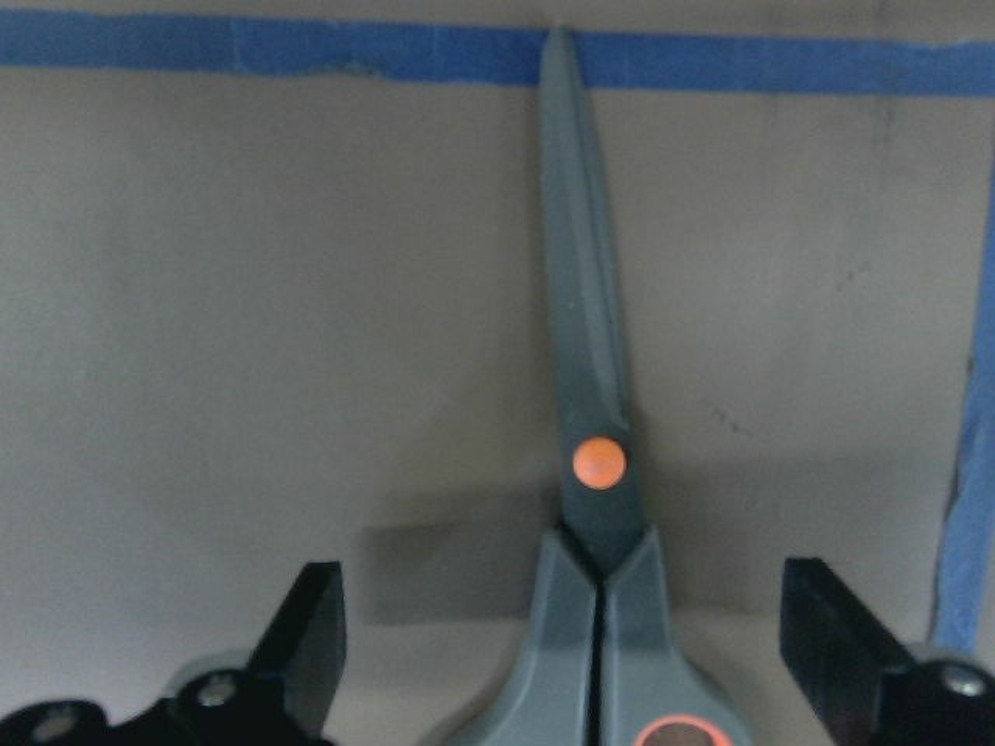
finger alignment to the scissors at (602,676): Right 0.8 centimeters / down 0.3 centimeters
